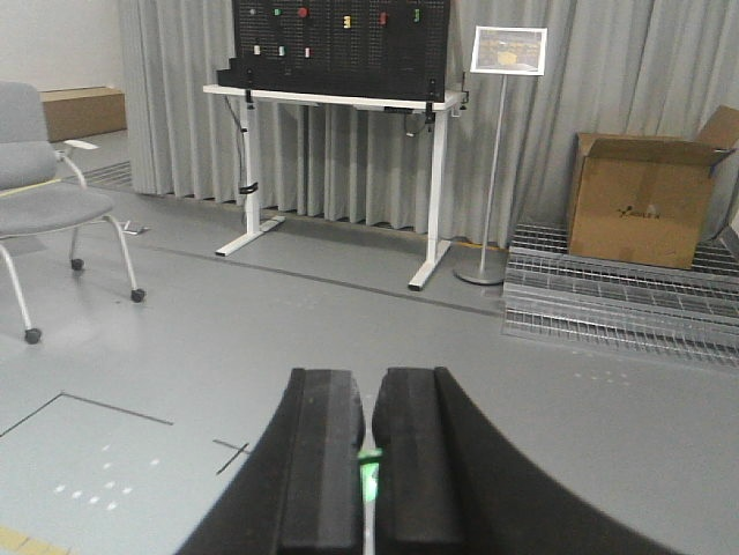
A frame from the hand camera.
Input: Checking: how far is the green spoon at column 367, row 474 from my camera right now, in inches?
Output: 3.7 inches
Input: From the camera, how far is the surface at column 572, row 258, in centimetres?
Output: 251.0 centimetres
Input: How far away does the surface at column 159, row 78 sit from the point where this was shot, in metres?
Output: 3.571 metres
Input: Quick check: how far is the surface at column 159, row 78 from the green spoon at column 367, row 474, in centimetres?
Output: 388.8 centimetres
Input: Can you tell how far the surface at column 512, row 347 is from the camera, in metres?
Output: 2.175 metres
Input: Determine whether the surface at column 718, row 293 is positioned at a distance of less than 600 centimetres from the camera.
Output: yes
